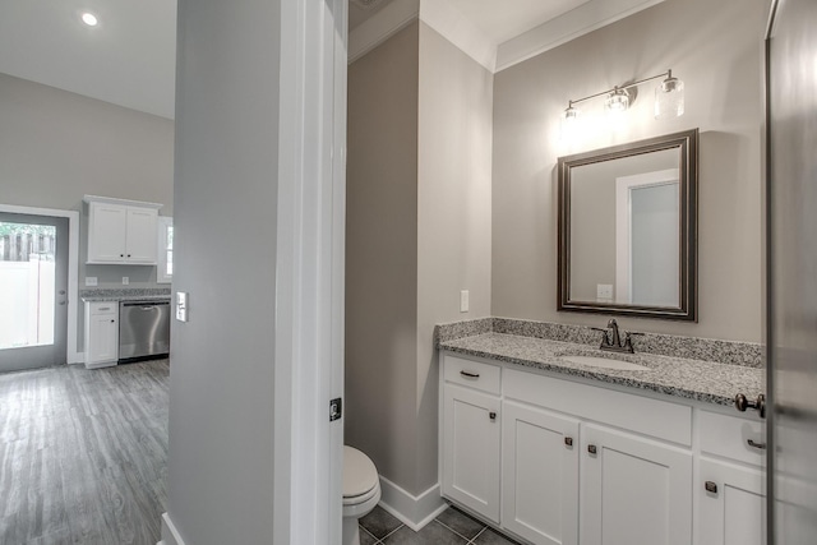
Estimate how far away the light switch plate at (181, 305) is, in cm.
152.9
